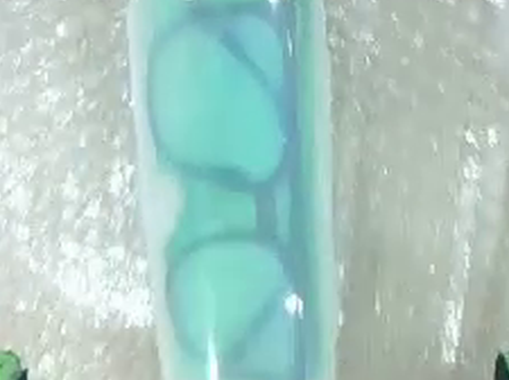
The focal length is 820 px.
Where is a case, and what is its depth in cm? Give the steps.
Pixel: (234, 188)
Edge pixels: (145, 205), (328, 193)
Span in pixels = √((328 - 145)² + (205 - 193)²) = 183 px
Actual span ≈ 6.0 cm
Distance = focal length × actual span / span in pixels = 820 × 6.0 / 183 = 26.9 cm
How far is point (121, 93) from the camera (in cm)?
26.9
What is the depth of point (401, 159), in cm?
28.1
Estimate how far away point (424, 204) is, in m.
0.286
